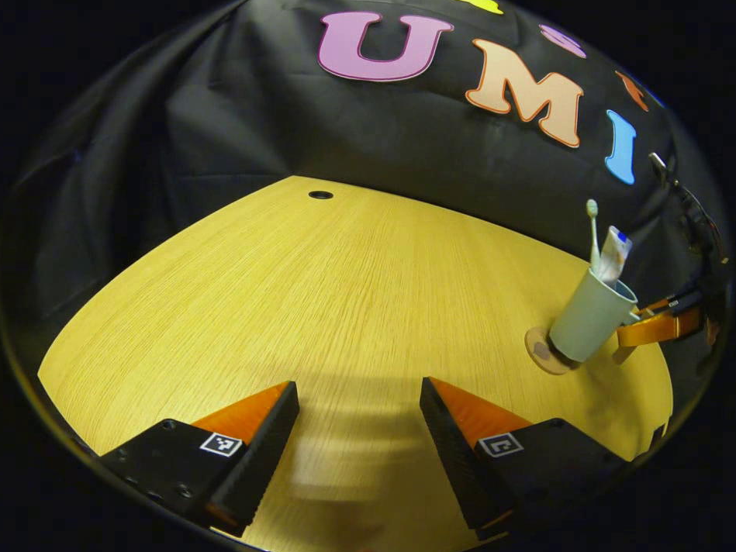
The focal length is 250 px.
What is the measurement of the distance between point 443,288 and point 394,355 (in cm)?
12.5

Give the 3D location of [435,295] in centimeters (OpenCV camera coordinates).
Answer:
(7.3, 2.4, 26.1)

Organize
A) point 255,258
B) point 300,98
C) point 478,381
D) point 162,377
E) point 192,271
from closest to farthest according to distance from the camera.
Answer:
point 162,377 < point 478,381 < point 192,271 < point 255,258 < point 300,98

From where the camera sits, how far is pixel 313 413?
133 mm

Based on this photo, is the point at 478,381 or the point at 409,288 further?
the point at 409,288

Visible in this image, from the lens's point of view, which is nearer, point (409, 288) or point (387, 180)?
point (409, 288)

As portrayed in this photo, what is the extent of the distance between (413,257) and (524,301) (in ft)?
0.575

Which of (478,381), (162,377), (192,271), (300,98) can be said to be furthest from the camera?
(300,98)

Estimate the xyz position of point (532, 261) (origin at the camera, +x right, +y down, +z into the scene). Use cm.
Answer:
(34.6, -3.6, 44.0)

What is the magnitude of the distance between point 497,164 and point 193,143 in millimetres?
755

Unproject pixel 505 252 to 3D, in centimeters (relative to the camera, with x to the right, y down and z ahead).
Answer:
(27.1, -5.4, 43.6)

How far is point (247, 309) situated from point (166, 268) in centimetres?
13.1

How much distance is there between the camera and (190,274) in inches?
8.43

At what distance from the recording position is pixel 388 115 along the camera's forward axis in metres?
0.467

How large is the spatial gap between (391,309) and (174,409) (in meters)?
0.206

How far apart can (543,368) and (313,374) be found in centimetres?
22.7

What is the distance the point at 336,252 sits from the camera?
11.85 inches

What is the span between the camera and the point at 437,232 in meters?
0.426

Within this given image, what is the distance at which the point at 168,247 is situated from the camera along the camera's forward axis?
0.244 m

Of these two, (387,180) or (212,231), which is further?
(387,180)

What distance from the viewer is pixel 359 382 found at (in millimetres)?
160

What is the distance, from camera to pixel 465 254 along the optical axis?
0.373m

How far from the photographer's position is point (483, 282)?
1.020 feet
